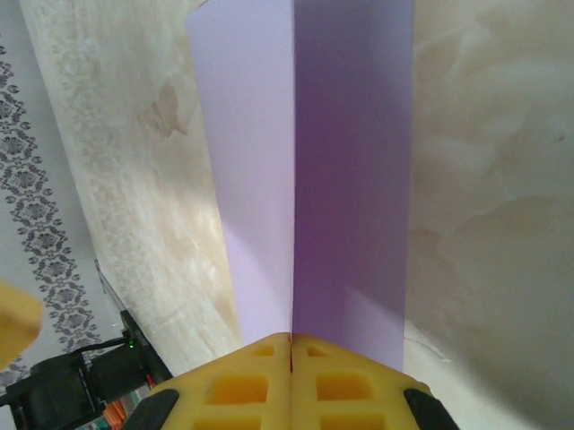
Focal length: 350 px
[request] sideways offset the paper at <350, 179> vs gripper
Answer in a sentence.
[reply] To be in line with the paper at <350, 179>, the fingertips should slide 1.6 centimetres right.
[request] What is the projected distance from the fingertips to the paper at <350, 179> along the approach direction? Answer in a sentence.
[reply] Depth-wise, along the approach, the paper at <350, 179> lies in front of the fingers by 1.8 centimetres.
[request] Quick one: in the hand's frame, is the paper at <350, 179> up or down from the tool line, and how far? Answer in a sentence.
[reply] The TCP, moving up or down in gripper coordinates to center on the paper at <350, 179>, needs to go 4.2 centimetres up.
